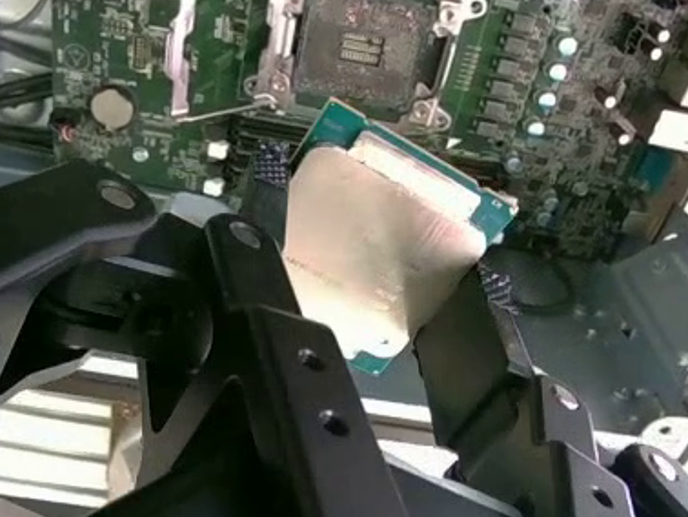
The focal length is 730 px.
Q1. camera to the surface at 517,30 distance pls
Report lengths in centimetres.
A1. Depth: 33.8cm.

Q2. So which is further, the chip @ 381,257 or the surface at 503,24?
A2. It's the surface at 503,24.

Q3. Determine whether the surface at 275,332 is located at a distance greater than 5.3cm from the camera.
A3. yes

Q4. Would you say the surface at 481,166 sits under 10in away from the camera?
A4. no

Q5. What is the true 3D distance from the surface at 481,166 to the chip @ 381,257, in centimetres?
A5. Looks like 24.0cm.

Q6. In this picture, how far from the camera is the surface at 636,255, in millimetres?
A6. The surface at 636,255 sits about 352mm away.

